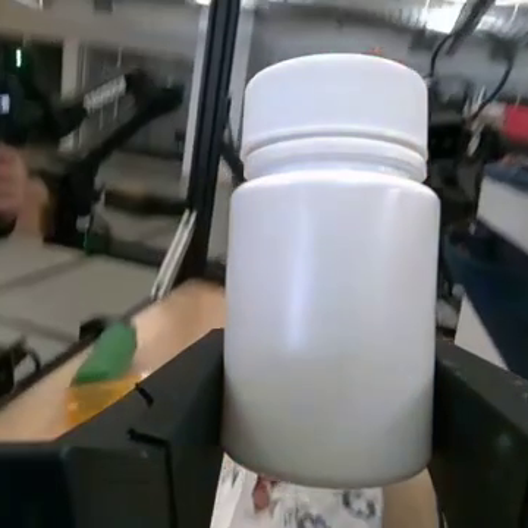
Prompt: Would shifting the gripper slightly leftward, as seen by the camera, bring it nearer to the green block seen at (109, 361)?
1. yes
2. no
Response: 1

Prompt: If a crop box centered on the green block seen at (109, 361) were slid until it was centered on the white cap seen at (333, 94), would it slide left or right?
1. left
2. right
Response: 2

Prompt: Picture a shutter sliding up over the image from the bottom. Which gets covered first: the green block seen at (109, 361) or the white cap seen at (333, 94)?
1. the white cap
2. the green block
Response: 2

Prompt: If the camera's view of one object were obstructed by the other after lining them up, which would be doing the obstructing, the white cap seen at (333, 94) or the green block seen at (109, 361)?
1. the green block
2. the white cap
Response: 2

